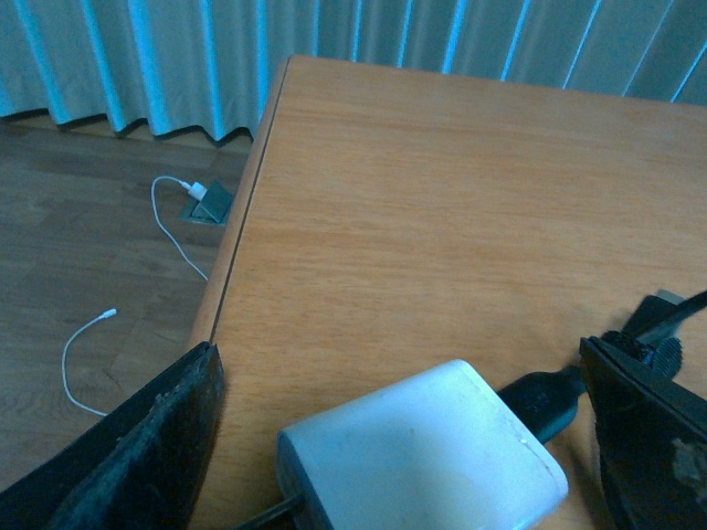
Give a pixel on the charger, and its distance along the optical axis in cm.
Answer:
[420, 457], 8.9 cm

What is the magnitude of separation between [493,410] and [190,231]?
3.284ft

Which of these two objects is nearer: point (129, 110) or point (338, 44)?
point (338, 44)

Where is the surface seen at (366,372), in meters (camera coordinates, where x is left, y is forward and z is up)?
(-0.004, 0.129, -0.030)

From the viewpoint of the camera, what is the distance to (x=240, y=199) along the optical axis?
20.3 cm

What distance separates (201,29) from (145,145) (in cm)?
37.6

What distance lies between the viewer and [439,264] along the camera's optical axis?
0.18 m

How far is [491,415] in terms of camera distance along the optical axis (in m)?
0.10

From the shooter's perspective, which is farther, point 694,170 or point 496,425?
point 694,170

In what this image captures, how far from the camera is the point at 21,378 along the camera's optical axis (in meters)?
0.69

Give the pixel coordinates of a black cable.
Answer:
(540, 399)

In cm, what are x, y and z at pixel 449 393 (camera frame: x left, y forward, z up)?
(-2.2, 10.3, -2.9)

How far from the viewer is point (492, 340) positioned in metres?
0.15

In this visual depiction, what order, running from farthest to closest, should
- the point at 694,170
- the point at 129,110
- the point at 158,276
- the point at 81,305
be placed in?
the point at 129,110
the point at 158,276
the point at 81,305
the point at 694,170

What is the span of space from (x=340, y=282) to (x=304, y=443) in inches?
3.05

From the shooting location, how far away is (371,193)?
0.22 m

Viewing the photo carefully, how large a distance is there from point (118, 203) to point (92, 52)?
40.6 centimetres

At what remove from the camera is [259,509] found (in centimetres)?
9.7

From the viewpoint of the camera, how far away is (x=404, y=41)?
3.636 ft
